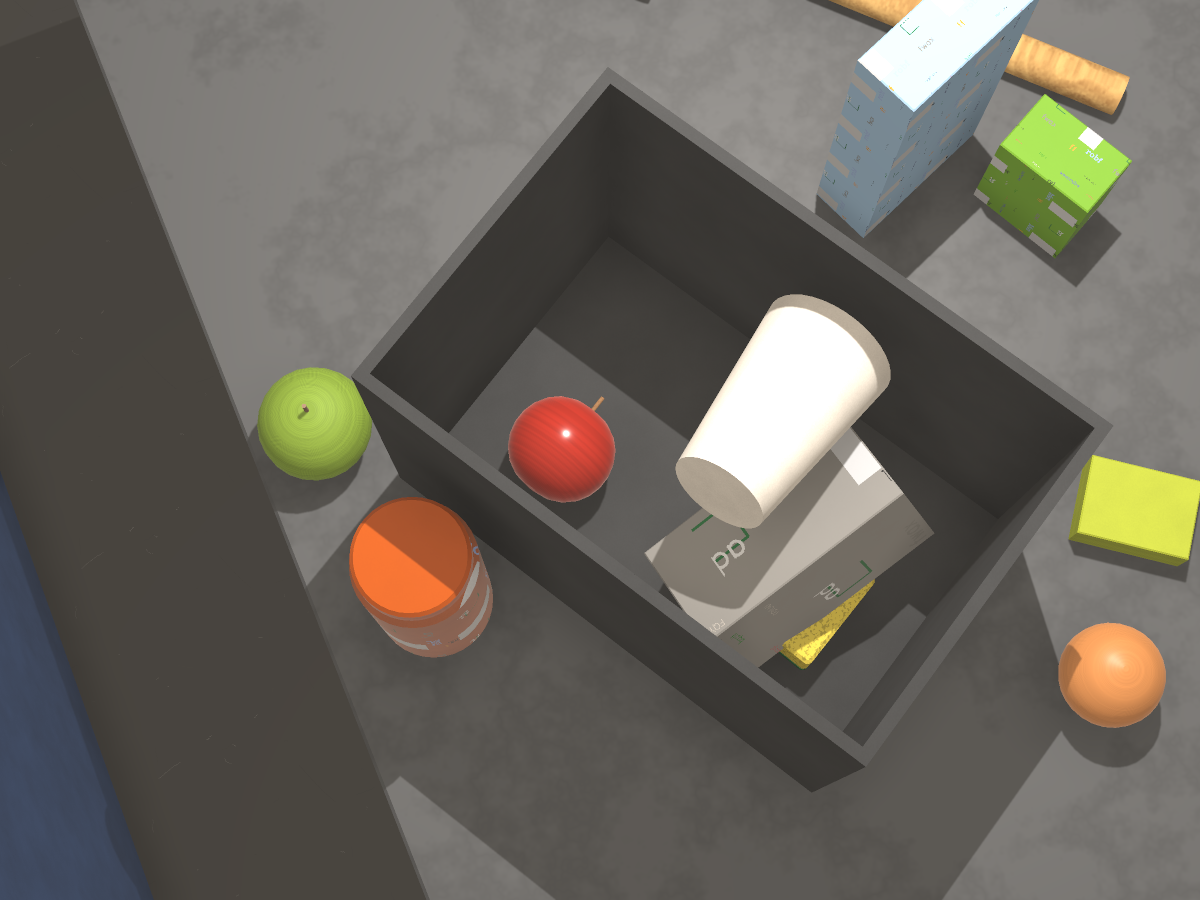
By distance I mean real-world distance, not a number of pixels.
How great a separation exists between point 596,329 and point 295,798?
70.7 centimetres

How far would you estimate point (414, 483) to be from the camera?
106.0cm

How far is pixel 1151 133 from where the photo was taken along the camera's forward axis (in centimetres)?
113.4

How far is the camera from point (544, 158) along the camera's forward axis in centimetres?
89.5

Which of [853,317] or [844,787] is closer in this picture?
[853,317]

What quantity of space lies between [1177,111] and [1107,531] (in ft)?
0.91

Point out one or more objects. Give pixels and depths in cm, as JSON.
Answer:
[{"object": "box", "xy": [1050, 175], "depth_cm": 104.4}]

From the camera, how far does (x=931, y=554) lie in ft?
3.51

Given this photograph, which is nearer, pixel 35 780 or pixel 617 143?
pixel 617 143

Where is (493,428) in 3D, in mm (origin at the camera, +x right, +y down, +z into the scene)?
(-63, -13, 1087)

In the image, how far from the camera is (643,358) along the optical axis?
3.600ft

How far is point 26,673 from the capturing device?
4.922ft

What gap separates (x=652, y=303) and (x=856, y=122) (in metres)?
0.18

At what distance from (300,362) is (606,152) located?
24.2cm

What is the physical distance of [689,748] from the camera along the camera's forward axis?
1.05 metres

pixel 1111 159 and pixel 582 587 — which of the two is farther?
pixel 1111 159

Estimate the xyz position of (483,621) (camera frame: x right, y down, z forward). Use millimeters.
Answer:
(-66, 97, 1036)

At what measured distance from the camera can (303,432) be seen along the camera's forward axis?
1.03 metres
